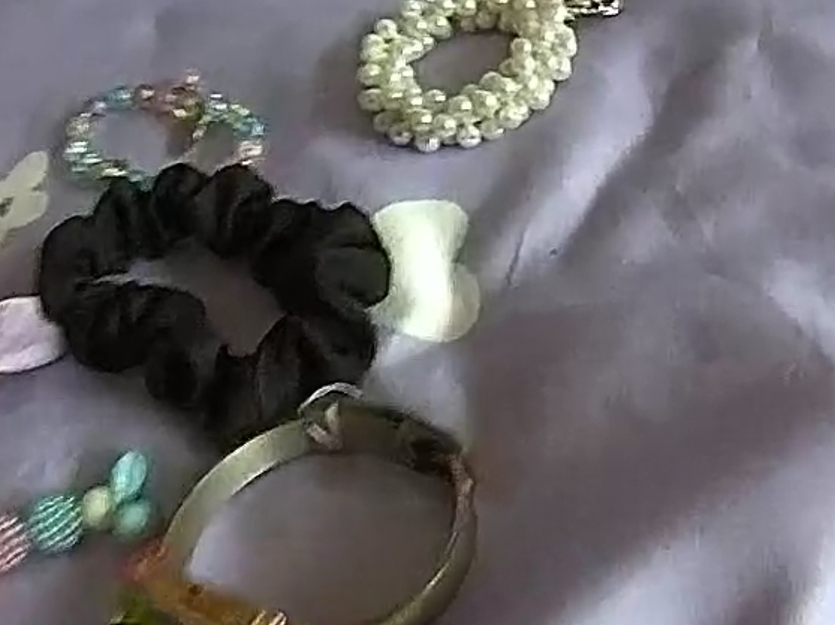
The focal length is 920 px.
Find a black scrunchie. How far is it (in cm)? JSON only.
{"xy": [313, 257], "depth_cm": 19.3}
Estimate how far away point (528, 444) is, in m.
0.169
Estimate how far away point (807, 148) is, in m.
0.184
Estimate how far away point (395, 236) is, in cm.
21.1
